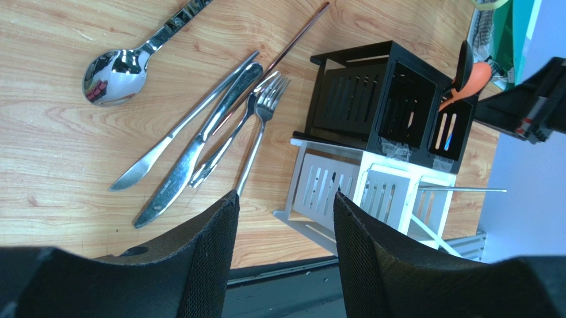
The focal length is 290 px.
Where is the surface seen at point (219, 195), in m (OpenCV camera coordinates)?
(-0.081, 0.041, 0.344)

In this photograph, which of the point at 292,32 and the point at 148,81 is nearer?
the point at 148,81

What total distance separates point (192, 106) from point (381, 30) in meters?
0.315

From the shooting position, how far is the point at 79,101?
255mm

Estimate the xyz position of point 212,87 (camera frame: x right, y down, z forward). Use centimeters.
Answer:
(-8.2, -8.2, 31.7)

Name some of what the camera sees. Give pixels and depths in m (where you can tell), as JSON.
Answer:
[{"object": "big silver spoon", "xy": [113, 73], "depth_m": 0.238}, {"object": "thin silver stick", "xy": [465, 189]}]

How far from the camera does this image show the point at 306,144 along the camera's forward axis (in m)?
0.382

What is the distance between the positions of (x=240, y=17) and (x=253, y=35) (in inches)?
0.92

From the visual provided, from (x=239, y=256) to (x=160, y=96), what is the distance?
21.8 centimetres

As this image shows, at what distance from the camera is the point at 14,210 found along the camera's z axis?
0.802 ft

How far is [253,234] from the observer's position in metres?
0.380

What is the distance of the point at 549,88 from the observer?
346 mm

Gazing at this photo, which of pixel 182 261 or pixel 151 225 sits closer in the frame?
pixel 182 261

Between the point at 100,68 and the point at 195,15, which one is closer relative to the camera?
the point at 100,68

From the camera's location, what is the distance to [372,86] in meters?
0.292

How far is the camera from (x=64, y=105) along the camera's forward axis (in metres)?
0.250

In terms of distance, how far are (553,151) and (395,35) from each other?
53.3 cm

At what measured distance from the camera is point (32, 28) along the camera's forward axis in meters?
0.231
